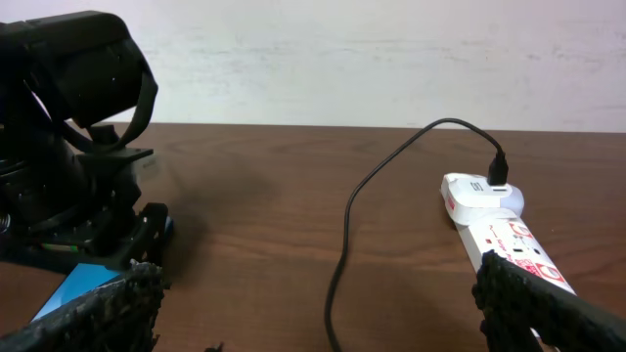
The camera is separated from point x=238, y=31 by 0.56 m.
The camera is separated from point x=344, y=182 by 0.45 m.
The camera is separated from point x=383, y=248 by 0.34 m.
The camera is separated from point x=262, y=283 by 0.30 m.
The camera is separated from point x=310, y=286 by 0.30 m.
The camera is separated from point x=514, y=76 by 0.54 m.
